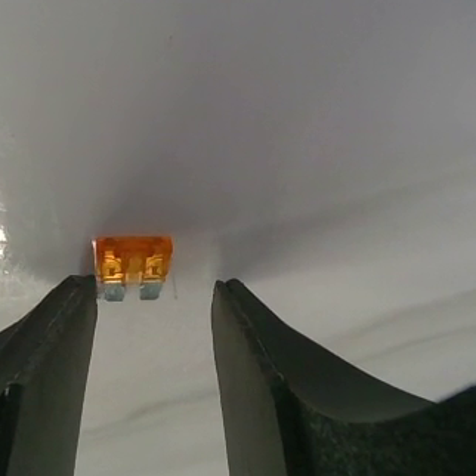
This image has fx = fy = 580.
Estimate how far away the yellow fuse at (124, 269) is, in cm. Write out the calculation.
Physical span ≈ 1.8 cm
Endpoints: (96, 269), (169, 269)
Span in the image = 169 - 96 = 73 px
Depth = focal length × physical span / span in the image = 580 × 1.8 / 73 = 14.3 cm
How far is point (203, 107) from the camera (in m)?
0.131
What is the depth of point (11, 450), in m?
0.067
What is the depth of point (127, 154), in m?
0.135
